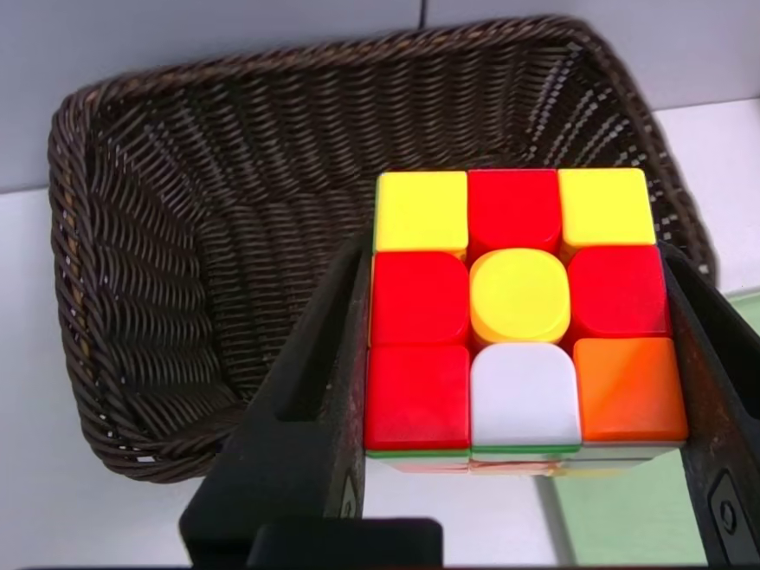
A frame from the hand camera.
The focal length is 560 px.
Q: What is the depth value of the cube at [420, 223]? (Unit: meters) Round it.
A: 0.12 meters
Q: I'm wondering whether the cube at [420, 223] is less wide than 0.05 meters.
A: yes
